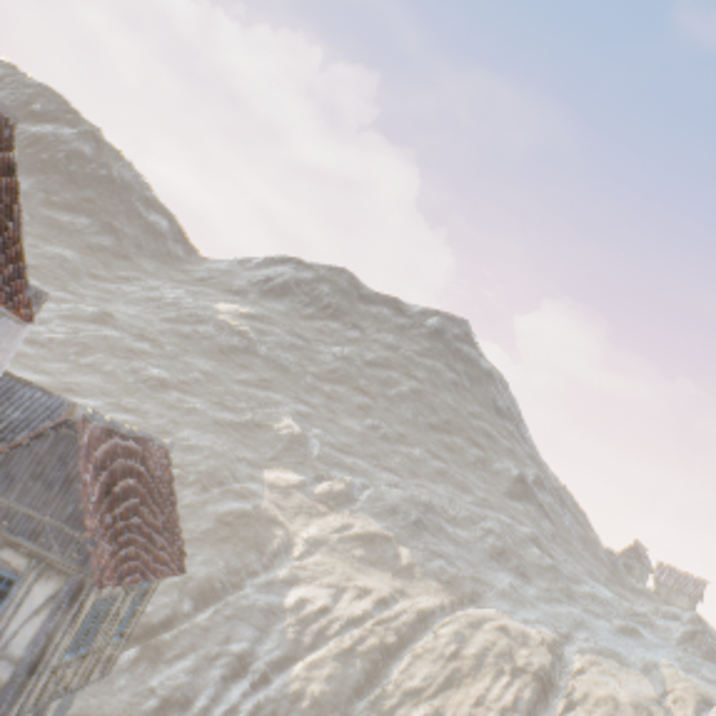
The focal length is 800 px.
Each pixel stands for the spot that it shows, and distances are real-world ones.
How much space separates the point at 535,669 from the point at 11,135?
163ft

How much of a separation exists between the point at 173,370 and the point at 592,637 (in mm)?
47061

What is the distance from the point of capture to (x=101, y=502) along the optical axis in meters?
20.8

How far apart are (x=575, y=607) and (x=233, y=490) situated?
3385cm

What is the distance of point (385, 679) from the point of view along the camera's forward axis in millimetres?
51455

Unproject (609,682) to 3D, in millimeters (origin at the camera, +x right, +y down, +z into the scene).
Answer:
(17889, 21893, 56237)

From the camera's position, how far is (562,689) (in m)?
55.2

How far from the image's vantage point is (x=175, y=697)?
4423cm

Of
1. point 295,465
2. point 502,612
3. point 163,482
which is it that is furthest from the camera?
point 295,465

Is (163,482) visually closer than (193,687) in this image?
Yes

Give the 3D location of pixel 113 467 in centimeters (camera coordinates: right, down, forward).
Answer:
(-568, 246, 2201)

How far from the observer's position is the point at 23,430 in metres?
22.7

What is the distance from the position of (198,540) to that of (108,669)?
3265cm

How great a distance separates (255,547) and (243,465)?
1343cm

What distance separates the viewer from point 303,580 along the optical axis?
58.6 m

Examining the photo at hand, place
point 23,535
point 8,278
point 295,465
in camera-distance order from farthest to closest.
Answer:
point 295,465, point 23,535, point 8,278

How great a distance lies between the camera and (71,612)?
20.0 meters

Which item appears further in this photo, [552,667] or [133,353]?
[133,353]

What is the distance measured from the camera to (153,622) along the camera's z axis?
48.9 meters

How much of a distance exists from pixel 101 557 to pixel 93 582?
525 mm

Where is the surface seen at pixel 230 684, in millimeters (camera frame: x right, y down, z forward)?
(-5765, 16408, 46544)

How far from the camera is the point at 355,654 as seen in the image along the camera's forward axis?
51.7 m

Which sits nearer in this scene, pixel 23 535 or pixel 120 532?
pixel 23 535
